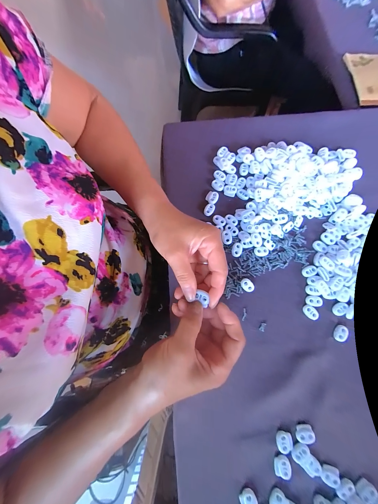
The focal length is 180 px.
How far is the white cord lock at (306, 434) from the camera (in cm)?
23.4
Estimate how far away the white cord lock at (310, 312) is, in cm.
26.4
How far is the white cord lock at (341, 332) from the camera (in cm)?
25.7
